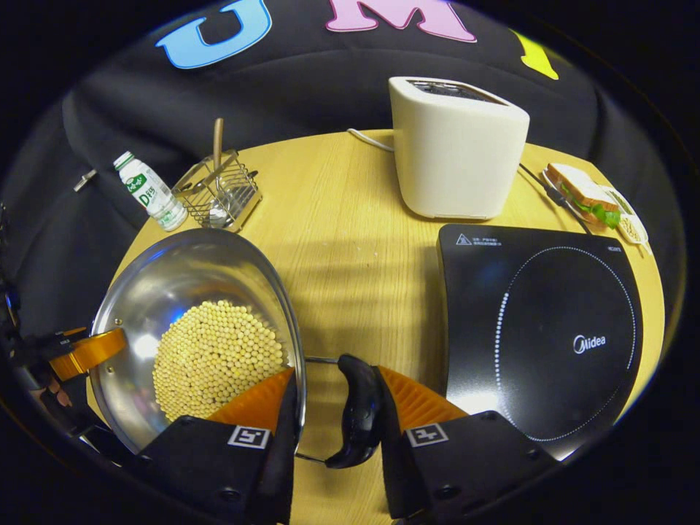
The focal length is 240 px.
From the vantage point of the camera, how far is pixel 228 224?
0.287 meters

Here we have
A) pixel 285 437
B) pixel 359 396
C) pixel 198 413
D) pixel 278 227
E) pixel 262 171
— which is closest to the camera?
pixel 285 437

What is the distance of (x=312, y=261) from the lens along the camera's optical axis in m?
0.254

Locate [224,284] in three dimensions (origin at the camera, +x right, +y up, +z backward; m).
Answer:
(-0.117, -0.022, -0.198)

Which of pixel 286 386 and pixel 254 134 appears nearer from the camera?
pixel 286 386

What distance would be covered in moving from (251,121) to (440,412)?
27.22 inches

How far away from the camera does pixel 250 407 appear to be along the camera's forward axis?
8.1 centimetres

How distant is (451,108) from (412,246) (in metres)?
0.164

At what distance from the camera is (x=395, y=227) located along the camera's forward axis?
266 millimetres

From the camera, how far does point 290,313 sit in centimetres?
12.3

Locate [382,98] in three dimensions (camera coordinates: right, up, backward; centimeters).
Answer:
(8.9, 45.8, -43.9)

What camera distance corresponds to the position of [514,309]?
0.142 metres

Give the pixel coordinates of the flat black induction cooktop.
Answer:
(537, 329)

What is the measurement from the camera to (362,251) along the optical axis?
0.252m

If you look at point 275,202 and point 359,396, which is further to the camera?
point 275,202

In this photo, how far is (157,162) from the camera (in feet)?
1.445

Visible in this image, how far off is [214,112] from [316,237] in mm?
529

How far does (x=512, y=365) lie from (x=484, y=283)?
75mm
